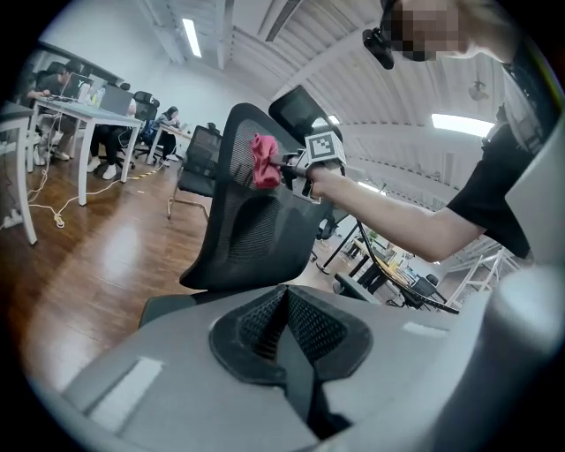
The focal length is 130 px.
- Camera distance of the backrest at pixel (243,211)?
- 33.4 cm
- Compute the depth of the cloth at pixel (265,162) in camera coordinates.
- 33.0 cm
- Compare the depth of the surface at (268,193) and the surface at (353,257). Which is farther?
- the surface at (353,257)
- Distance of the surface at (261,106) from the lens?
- 274.9 cm
